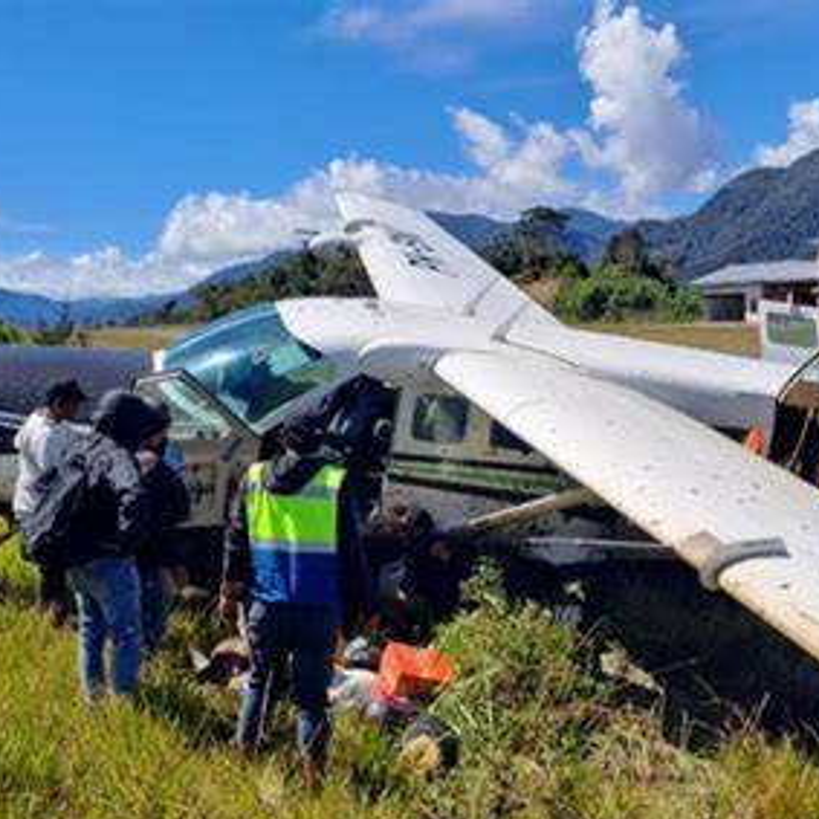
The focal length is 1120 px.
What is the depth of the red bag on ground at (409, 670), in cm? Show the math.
Endpoints: (376, 672), (452, 671)
True size ≈ 35.6 cm
Size in pixels = √((452 − 376)² + (672 − 671)²) = 76 px
Depth = focal length × true size / size in pixels = 1120 × 35.6 / 76 = 524.6 cm
